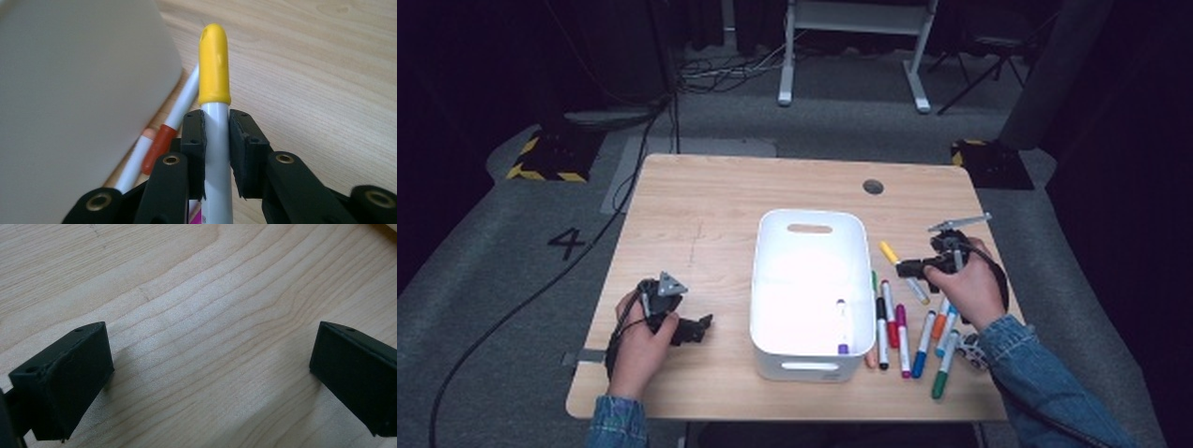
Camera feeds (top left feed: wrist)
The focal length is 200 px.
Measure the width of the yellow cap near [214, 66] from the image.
I'd estimate 1.5 centimeters.
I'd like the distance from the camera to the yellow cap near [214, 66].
That's 10.0 centimeters.
